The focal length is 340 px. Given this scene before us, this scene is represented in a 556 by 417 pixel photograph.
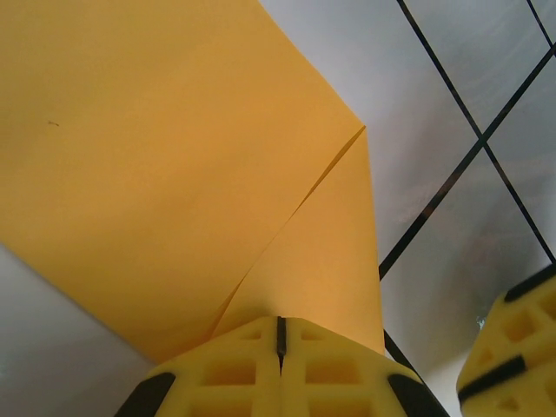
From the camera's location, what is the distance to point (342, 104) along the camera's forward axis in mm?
118

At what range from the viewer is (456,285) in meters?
0.13

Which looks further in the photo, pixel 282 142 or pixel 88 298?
pixel 282 142

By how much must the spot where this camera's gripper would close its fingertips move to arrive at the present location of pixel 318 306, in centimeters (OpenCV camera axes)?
(1.1, -0.5, 1.0)

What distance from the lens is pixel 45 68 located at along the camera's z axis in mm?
79

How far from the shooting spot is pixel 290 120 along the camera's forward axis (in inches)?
4.23

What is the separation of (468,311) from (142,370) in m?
0.12

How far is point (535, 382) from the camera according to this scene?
0.09m

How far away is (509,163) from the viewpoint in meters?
0.16

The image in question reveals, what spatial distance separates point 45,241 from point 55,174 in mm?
15

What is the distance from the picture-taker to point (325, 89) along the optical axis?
11.6 cm

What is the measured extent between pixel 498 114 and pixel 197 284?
0.527 ft

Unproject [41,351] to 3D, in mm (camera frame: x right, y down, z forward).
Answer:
(-50, 30, 73)

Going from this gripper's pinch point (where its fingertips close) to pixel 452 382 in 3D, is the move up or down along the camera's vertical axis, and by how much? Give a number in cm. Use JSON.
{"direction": "down", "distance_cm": 3.0}

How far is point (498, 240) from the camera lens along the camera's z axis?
0.15 meters

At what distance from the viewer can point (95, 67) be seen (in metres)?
0.08

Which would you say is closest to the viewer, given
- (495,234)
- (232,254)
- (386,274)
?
(232,254)

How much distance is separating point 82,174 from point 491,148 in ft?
0.54

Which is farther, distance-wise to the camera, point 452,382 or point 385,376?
point 452,382

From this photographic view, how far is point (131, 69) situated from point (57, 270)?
2.05 inches

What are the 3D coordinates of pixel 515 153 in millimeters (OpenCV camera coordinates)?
(116, -28, 165)

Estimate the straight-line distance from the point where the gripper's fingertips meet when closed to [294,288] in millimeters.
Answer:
14

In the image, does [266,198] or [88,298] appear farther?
[266,198]

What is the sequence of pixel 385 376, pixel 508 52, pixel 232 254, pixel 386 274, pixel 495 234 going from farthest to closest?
pixel 508 52 → pixel 495 234 → pixel 386 274 → pixel 232 254 → pixel 385 376

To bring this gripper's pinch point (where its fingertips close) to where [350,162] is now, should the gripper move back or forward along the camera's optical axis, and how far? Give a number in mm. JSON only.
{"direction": "forward", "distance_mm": 23}

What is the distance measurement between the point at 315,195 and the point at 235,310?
42mm

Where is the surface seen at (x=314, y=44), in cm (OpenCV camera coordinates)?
(1.3, -5.7, 11.7)
